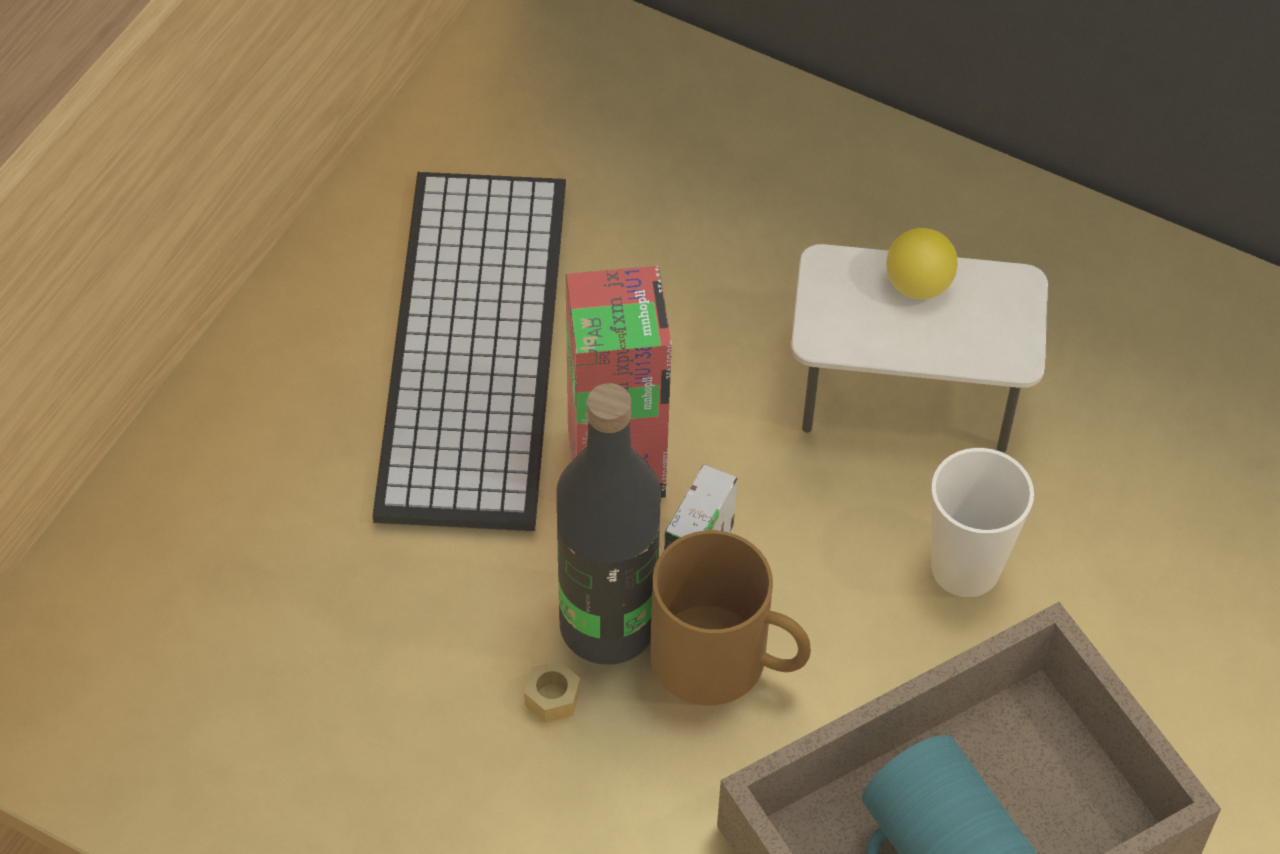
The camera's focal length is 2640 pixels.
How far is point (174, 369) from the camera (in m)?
2.20
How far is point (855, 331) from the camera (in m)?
2.10
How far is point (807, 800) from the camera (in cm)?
198.0
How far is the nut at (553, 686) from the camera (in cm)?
203.4
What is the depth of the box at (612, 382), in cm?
201.9
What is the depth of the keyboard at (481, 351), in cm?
218.3
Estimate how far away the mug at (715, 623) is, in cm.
210.3
